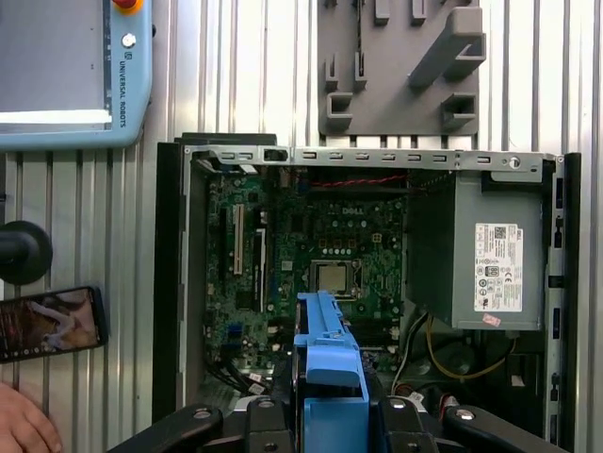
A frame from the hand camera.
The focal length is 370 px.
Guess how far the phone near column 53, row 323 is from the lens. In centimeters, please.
roughly 47.1 cm
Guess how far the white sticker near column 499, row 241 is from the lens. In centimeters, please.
roughly 32.6 cm
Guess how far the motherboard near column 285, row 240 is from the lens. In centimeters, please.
roughly 46.7 cm
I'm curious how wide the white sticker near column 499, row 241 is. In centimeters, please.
roughly 4.2 cm
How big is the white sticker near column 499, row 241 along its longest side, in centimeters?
roughly 7.6 cm
